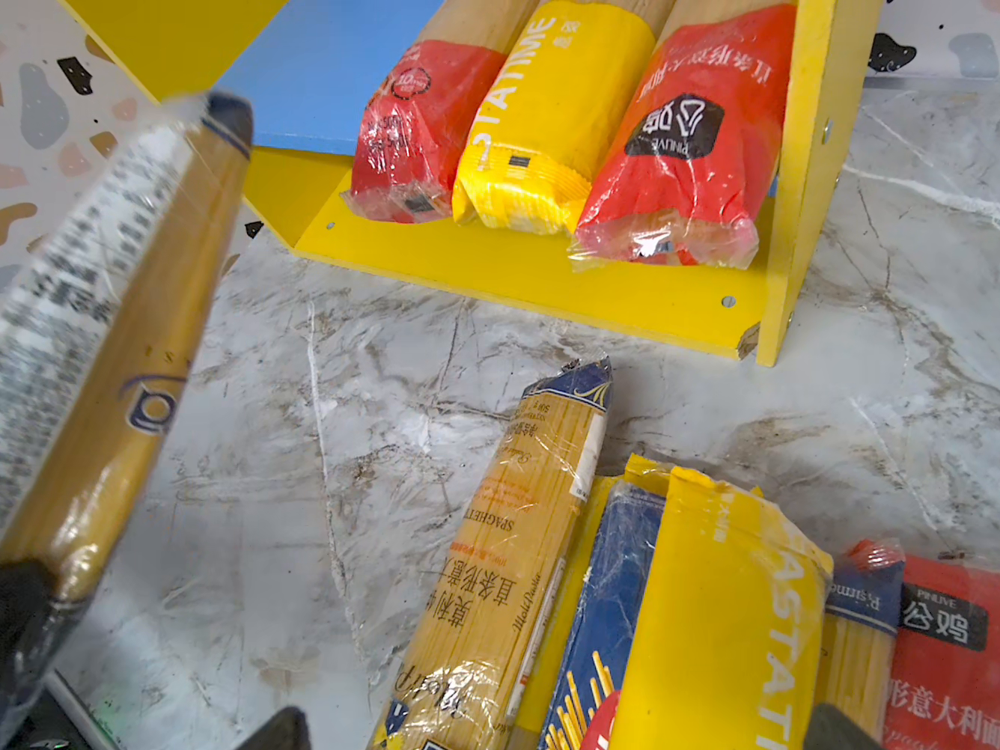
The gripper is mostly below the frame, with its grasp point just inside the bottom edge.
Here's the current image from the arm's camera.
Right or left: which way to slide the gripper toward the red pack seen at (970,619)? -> Right
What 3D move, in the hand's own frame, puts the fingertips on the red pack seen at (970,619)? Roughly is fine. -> Right: 19 cm / down: 9 cm / forward: 11 cm
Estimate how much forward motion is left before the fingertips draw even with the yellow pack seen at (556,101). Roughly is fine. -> 22 cm
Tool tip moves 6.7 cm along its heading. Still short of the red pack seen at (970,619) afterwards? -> Yes
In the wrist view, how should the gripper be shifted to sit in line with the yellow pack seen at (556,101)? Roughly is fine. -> Right: 0 cm / up: 12 cm
